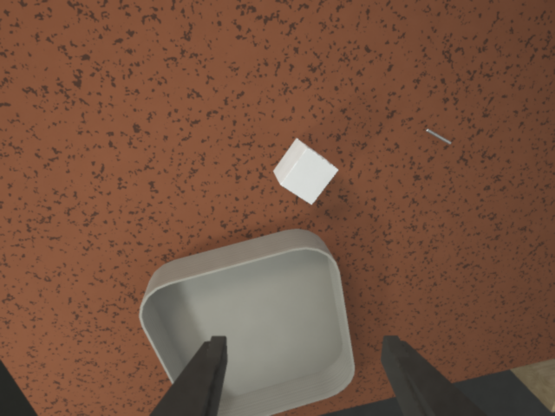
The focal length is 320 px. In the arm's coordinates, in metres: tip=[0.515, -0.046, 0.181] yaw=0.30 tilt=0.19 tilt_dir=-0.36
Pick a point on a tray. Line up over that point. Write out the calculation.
Tray: pixel (257, 320)
Going straight down, the gripper lands at: (250, 164)
Gap right in the image ~ 0.002 m
Gap up in the image ~ -0.202 m
Image right, in the arm's axes = (cos(yaw), sin(yaw)) = (cos(0.30), sin(0.30)) = (0.955, 0.296)
Image up, in the arm's axes = (-sin(yaw), cos(yaw)) = (-0.296, 0.955)
Move = gap right * image right + gap up * image up = 0.002 * (0.955, 0.296) + (-0.202) * (-0.296, 0.955) = (0.062, -0.192) m
Goal = tip + move = (0.515, -0.046) + (0.062, -0.192) = (0.577, -0.238) m
Distance to move = sqrt(0.062**2 + (-0.192)**2) = 0.202 m
Lined up already (within 0.02 m)? 0.202 >= 0.02, so no
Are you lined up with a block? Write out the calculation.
Block: pixel (304, 172)
Going straight down, the gripper lands at: (250, 164)
Gap right in the image ~ 0.045 m
Gap up in the image ~ 0.004 m
Image right, in the arm's axes = (cos(yaw), sin(yaw)) = (cos(0.30), sin(0.30)) = (0.955, 0.296)
Image up, in the arm's axes = (-sin(yaw), cos(yaw)) = (-0.296, 0.955)
Move = gap right * image right + gap up * image up = 0.045 * (0.955, 0.296) + 0.004 * (-0.296, 0.955) = (0.042, 0.017) m
Goal = tip + move = (0.515, -0.046) + (0.042, 0.017) = (0.557, -0.029) m
Distance to move = sqrt(0.042**2 + 0.017**2) = 0.045 m
Lined up (within 0.02 m)? 0.045 >= 0.02, so no
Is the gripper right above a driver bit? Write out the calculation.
Driver bit: pixel (438, 136)
Going straight down, the gripper lands at: (250, 164)
Gap right in the image ~ 0.202 m
Gap up in the image ~ 0.024 m
Image right, in the arm's axes = (cos(yaw), sin(yaw)) = (cos(0.30), sin(0.30)) = (0.955, 0.296)
Image up, in the arm's axes = (-sin(yaw), cos(yaw)) = (-0.296, 0.955)
Move = gap right * image right + gap up * image up = 0.202 * (0.955, 0.296) + 0.024 * (-0.296, 0.955) = (0.186, 0.083) m
Goal = tip + move = (0.515, -0.046) + (0.186, 0.083) = (0.701, 0.037) m
Distance to move = sqrt(0.186**2 + 0.083**2) = 0.204 m
Lined up (within 0.02 m)? 0.204 >= 0.02, so no
